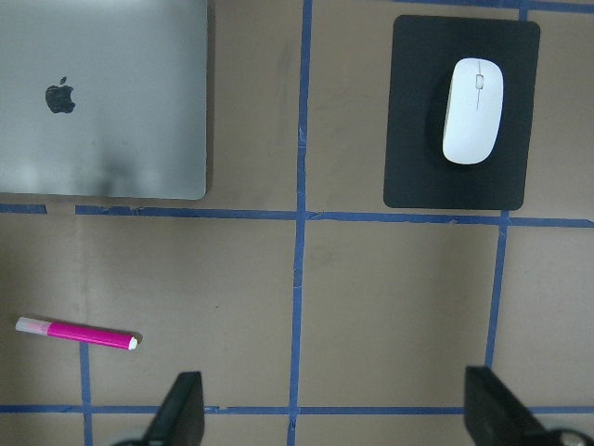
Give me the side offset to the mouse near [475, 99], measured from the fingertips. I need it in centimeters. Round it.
17 cm to the right.
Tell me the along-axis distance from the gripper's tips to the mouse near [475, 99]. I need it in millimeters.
Around 309 mm.
